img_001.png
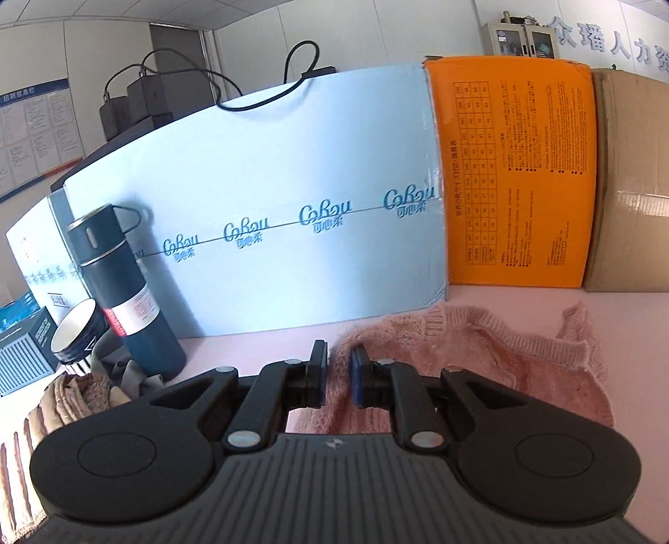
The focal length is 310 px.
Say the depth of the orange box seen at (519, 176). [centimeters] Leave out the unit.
30.1
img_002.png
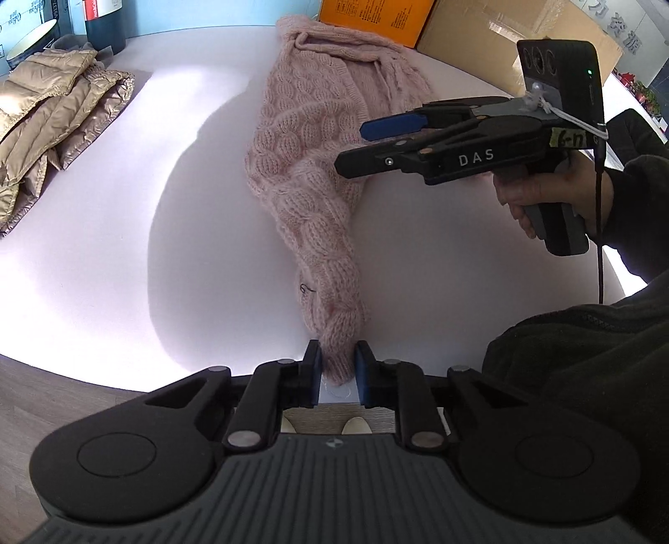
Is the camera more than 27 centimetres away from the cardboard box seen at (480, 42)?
Yes.
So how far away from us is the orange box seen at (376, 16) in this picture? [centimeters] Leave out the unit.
43.7
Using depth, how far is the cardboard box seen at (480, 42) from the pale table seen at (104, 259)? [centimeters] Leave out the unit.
66.0
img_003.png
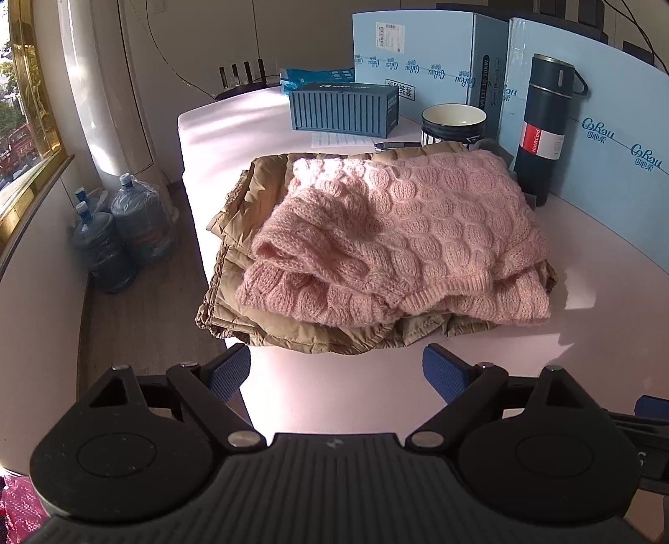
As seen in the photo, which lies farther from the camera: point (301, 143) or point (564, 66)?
point (301, 143)
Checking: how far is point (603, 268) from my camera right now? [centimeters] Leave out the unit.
29.7
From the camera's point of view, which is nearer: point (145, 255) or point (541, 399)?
point (541, 399)
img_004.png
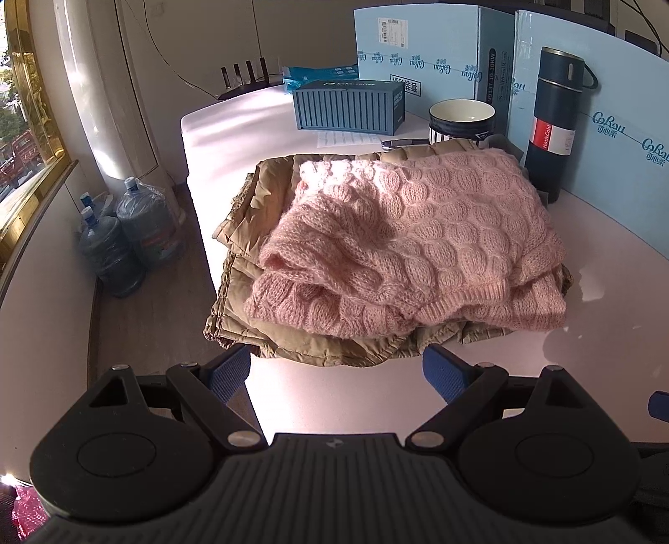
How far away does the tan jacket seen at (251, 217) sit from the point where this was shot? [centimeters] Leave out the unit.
27.2
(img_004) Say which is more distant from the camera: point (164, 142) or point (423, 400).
point (164, 142)
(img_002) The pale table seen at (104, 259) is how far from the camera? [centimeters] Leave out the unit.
16.7
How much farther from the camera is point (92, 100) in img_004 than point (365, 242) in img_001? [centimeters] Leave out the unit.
66.1
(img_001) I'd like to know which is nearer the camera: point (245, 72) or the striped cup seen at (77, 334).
striped cup seen at (77, 334)
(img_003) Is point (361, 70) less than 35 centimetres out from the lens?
No.
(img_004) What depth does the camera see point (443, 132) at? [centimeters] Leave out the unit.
43.5
